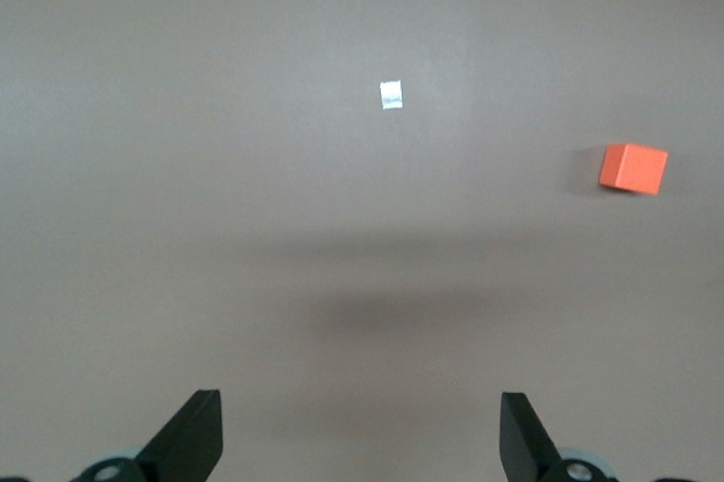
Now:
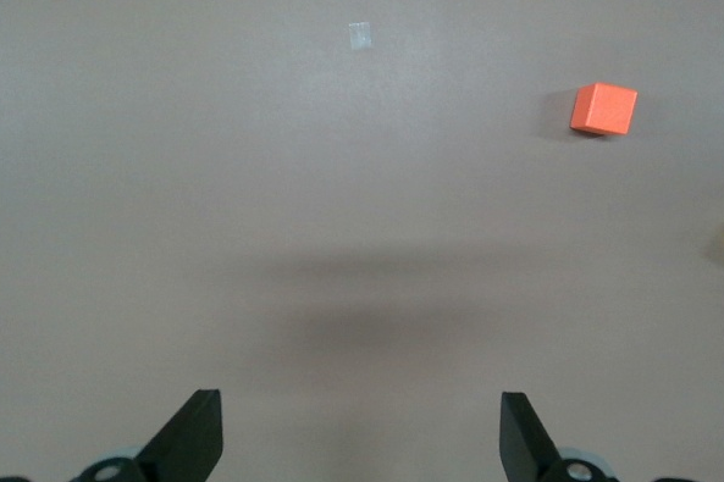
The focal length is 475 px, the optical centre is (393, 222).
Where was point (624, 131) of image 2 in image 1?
[654, 189]
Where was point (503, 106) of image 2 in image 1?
[532, 162]
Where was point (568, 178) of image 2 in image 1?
[596, 232]
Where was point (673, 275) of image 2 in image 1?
[701, 327]
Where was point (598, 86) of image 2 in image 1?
[629, 146]
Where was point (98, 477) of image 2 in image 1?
on the gripper
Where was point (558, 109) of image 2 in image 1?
[587, 165]
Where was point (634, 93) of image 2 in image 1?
[664, 154]
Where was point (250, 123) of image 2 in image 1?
[283, 179]
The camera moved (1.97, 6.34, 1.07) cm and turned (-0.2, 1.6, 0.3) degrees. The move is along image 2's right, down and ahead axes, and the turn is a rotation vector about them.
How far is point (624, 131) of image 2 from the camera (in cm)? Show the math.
In image 1: (654, 189)
Lens distortion: small
With the camera's turn undone = (654, 189) rotated by (0.2, -1.6, -0.3) degrees = (637, 187)
Shift in y = 187 - 131 = 56 px
Pixels from centre = 187 - 222 = -35 px
Depth = (focal length × move down - pixels from centre × move ahead) / shift = (475 × 6.34 - (-35) × 1.07) / 56 = (3011.5 - (-37.45)) / 56 = 3048.95 / 56 = 54.4 cm
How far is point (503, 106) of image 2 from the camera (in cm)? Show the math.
In image 1: (532, 162)
Lens distortion: small
With the camera's turn undone = (532, 162) rotated by (0.2, -1.6, -0.3) degrees = (517, 160)
Shift in y = 160 - 106 = 54 px
Pixels from centre = 160 - 222 = -62 px
Depth = (focal length × move down - pixels from centre × move ahead) / shift = (475 × 6.34 - (-62) × 1.07) / 54 = (3011.5 - (-66.34)) / 54 = 3077.84 / 54 = 57.0 cm
